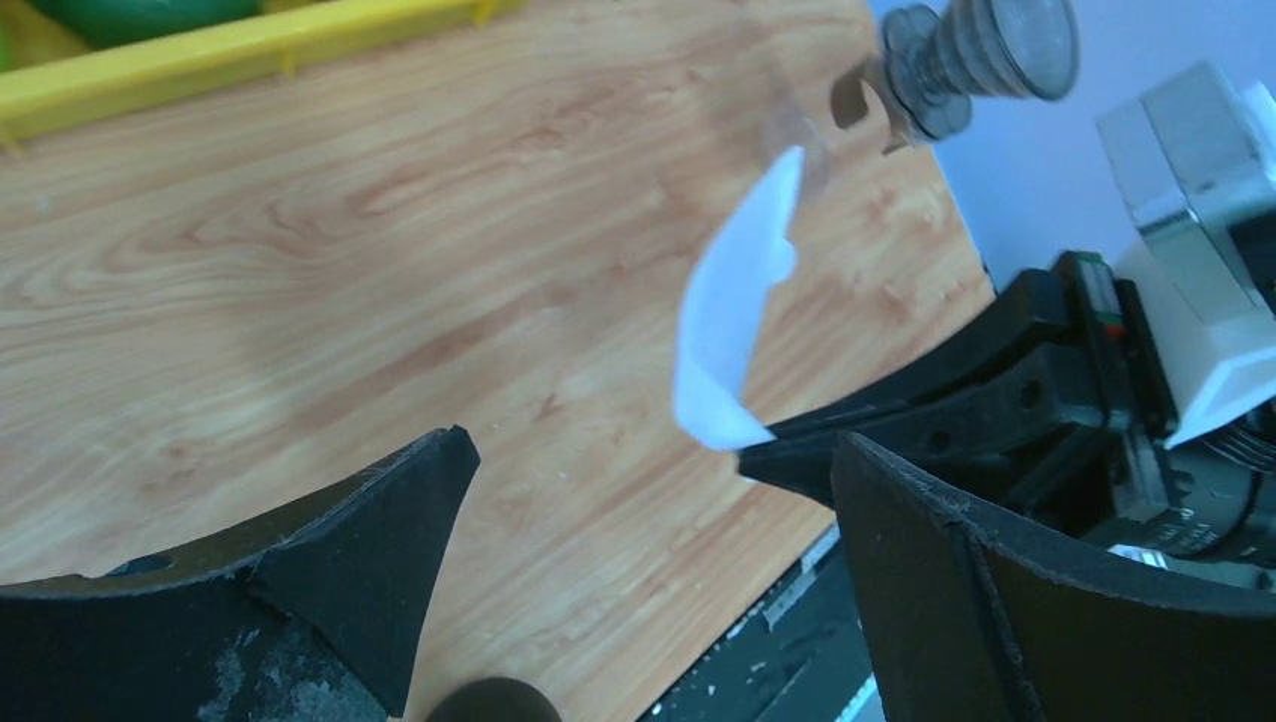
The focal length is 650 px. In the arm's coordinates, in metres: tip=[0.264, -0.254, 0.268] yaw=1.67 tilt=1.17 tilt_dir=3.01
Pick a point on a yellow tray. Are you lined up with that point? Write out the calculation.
Yellow tray: pixel (68, 86)
Going straight down, the gripper lands at: (423, 480)
Offset right in the image ≈ -0.166 m
Offset up in the image ≈ 0.148 m
Image right, in the arm's axes = (cos(yaw), sin(yaw)) = (cos(1.67), sin(1.67)) = (-0.099, 0.995)
Image up, in the arm's axes = (-sin(yaw), cos(yaw)) = (-0.995, -0.099)
Move = offset right × image right + offset up × image up = -0.166 × (-0.099, 0.995) + 0.148 × (-0.995, -0.099) = (-0.131, -0.180) m
Target = tip + move = (0.264, -0.254) + (-0.131, -0.180) = (0.133, -0.434) m
Length of the move = √((-0.131)² + (-0.180)²) = 0.223 m
Lined up (within 0.02 m)? 0.223 ≥ 0.02, so no
